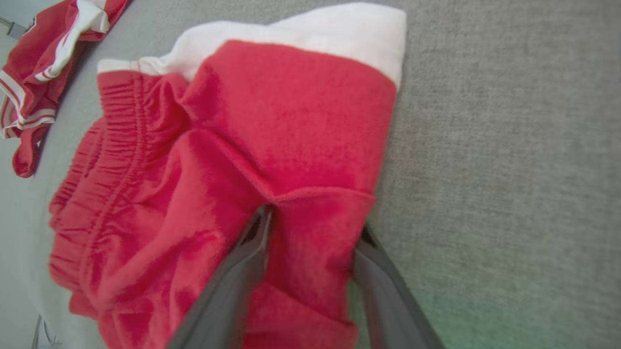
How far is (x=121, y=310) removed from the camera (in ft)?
0.336

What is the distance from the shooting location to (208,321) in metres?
0.060

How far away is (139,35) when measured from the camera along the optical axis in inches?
8.99

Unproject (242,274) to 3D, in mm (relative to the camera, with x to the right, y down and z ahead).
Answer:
(-20, 30, 72)

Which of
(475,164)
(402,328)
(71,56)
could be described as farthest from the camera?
(71,56)

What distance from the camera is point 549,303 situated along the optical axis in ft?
0.211

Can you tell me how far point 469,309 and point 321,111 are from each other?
7.5 cm

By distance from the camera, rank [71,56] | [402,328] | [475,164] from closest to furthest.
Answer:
[402,328]
[475,164]
[71,56]

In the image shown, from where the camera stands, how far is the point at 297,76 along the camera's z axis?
0.079m

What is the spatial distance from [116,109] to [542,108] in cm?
15.9

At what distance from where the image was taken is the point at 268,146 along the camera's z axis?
8.5 centimetres

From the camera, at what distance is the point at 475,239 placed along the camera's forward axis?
0.075m

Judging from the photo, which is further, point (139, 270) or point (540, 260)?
point (139, 270)

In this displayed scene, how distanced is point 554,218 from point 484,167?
23 mm

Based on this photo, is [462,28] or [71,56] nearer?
[462,28]

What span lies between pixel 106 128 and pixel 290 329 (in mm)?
112

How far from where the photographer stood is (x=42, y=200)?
0.266 metres

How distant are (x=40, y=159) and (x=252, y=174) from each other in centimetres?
39.4

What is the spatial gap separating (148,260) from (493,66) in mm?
144

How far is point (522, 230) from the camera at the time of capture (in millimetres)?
70

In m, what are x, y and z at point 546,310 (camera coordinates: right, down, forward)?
(0.065, 0.038, 0.064)

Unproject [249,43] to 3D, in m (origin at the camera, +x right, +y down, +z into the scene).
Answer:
(-0.021, -0.044, 0.083)
